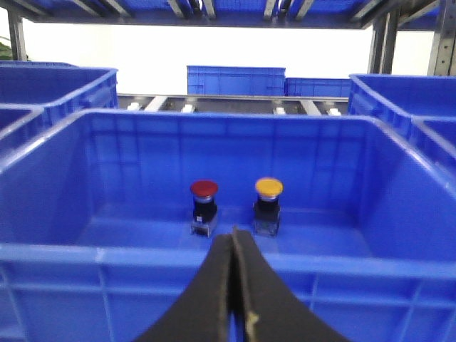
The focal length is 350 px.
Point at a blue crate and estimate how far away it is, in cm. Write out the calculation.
Pixel: (206, 80)
Edges: (187, 80), (284, 81)
Span in the image = √((284 − 187)² + (81 − 80)²) = 97 px
Actual span ≈ 43.2 cm
Depth = focal length × actual span ÷ span in the image = 350 × 43.2 ÷ 97 = 155.9 cm
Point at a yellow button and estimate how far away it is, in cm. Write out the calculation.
Pixel: (268, 187)
Edges: (256, 187), (283, 187)
Span in the image = 283 − 256 = 27 px
Actual span ≈ 3.7 cm
Depth = focal length × actual span ÷ span in the image = 350 × 3.7 ÷ 27 = 48.0 cm
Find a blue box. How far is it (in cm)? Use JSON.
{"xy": [296, 87], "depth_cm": 192.2}
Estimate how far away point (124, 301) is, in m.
0.24
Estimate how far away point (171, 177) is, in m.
0.55
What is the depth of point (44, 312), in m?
0.25
